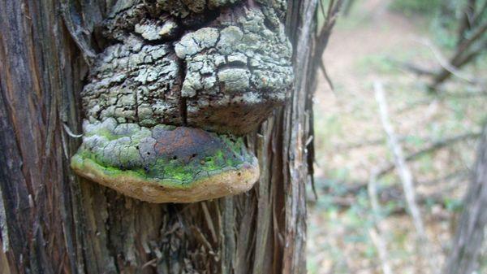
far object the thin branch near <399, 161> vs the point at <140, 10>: thin branch near <399, 161>
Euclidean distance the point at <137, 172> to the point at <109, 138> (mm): 86
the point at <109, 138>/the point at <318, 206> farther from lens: point at <318, 206>
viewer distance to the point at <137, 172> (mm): 1091
